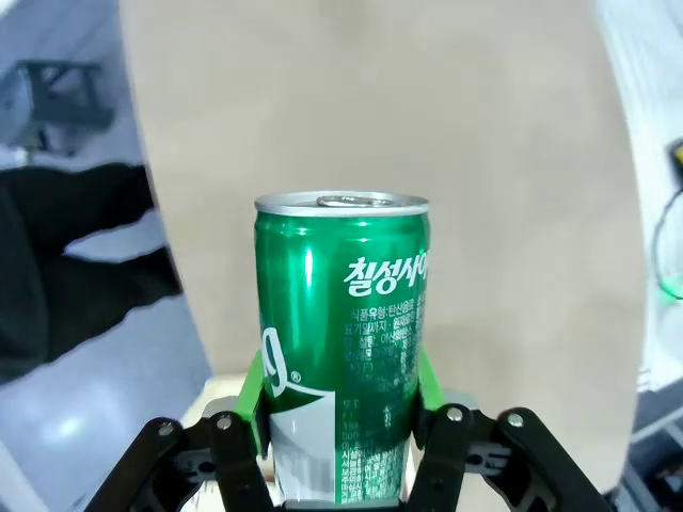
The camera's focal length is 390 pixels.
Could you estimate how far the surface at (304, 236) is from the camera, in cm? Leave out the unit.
9.4
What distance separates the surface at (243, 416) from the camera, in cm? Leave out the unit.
10.4
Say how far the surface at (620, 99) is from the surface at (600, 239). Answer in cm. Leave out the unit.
18.0
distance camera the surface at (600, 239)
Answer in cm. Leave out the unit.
40.1
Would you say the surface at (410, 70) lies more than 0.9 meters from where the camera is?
No.
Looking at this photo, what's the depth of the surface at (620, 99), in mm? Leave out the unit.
359
